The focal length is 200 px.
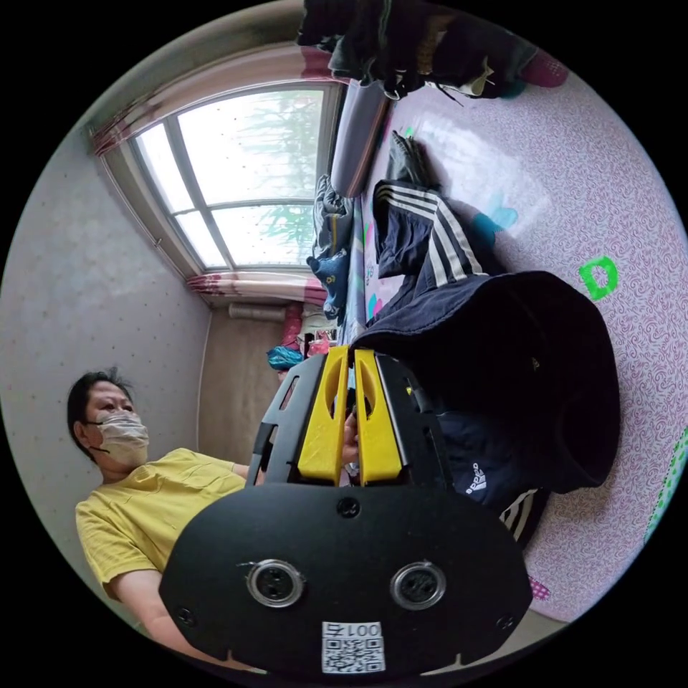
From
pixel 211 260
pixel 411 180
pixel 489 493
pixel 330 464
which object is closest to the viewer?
pixel 330 464

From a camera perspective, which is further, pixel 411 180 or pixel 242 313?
pixel 242 313

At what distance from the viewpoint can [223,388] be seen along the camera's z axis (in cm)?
310.2

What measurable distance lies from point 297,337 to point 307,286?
31.03 inches

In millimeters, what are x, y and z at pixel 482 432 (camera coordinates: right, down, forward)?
(190, 116, 236)

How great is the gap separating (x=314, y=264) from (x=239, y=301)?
2498 mm

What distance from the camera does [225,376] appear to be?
314.5 centimetres

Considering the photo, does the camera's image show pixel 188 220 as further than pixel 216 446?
No

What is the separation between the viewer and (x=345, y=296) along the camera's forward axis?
141.7 cm

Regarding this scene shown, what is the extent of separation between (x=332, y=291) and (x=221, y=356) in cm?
282.5

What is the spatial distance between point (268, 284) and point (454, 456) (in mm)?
2847

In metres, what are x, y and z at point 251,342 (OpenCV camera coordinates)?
(-1.698, -0.146, 3.317)

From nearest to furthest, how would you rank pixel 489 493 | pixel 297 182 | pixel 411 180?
pixel 489 493
pixel 411 180
pixel 297 182

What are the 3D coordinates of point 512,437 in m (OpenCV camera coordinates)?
(0.204, 0.107, 0.187)

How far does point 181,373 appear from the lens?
2.563 metres

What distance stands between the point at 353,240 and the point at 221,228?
193.8 centimetres

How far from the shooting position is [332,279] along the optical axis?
4.510ft

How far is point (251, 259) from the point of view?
256.4 cm

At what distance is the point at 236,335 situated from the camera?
3.301 metres

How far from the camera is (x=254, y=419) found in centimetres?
306.1

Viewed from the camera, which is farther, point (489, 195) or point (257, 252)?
point (257, 252)

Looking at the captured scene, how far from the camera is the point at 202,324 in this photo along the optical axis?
3011 millimetres

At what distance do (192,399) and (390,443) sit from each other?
12.929 ft
